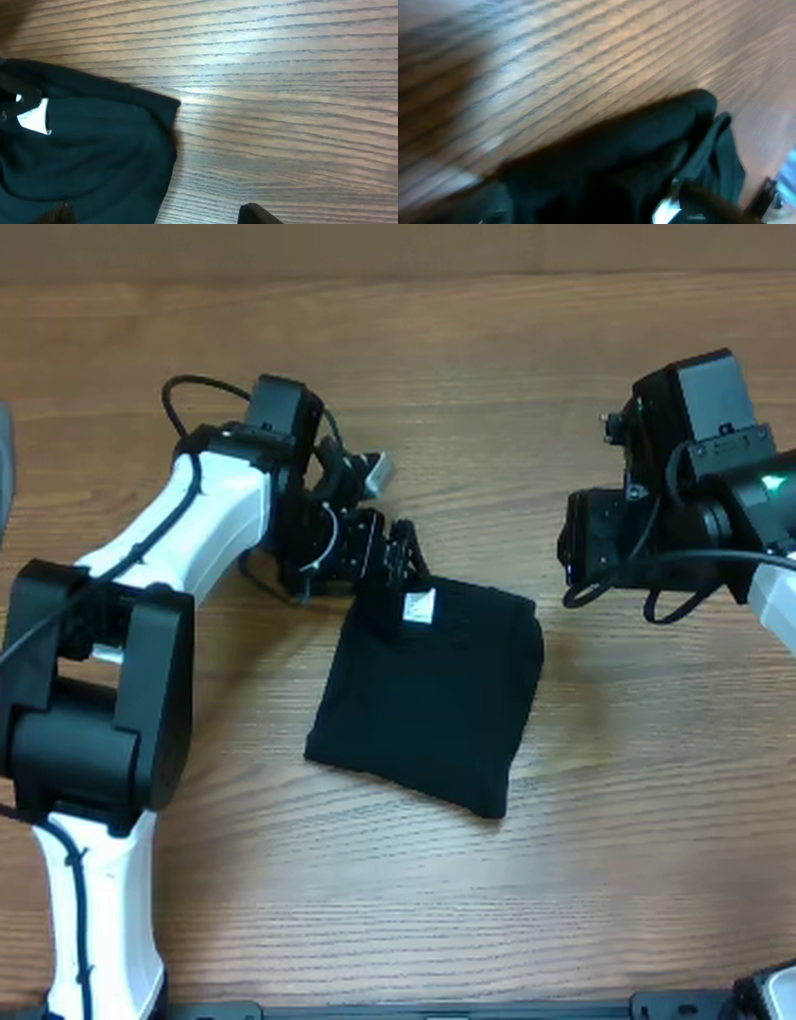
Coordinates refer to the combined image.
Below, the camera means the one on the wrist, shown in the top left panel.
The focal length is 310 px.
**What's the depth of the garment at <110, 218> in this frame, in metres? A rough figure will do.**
0.28 metres, roughly.

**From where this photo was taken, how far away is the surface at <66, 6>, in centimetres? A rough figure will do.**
Around 27 centimetres.

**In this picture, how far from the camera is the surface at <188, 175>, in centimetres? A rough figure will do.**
I'd estimate 27 centimetres.

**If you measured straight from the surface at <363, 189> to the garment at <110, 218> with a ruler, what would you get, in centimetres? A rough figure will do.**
roughly 21 centimetres

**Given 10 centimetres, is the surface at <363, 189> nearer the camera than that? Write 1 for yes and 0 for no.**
0

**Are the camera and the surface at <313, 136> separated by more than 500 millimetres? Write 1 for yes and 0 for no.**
0

